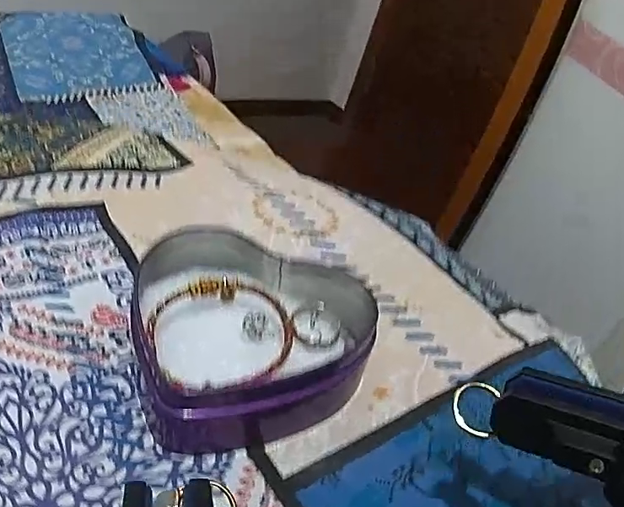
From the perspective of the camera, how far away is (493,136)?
117.6 cm

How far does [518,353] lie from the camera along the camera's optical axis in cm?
26.1

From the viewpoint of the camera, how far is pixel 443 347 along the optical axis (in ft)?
0.811

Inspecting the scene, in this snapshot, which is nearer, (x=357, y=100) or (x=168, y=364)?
(x=168, y=364)

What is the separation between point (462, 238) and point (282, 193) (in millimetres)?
1077

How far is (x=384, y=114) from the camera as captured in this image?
210.9cm

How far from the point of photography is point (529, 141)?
1.148 meters

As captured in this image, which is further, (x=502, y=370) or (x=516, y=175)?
(x=516, y=175)

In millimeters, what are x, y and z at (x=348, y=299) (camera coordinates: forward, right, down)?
(219, 16, 19)

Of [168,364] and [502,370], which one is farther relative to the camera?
[502,370]

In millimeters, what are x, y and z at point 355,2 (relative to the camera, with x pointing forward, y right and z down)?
(2041, 244, -1069)

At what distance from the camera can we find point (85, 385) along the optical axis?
183mm

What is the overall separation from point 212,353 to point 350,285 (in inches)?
2.62

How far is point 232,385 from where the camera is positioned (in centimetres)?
15.9

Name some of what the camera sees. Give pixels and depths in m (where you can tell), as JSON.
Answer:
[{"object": "purple heart-shaped tin", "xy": [259, 406], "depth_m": 0.167}, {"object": "small gold ring", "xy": [212, 503]}, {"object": "beaded bracelet", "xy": [221, 330]}]

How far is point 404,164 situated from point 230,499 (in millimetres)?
2015

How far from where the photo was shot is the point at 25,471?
0.144 metres

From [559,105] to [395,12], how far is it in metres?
1.104
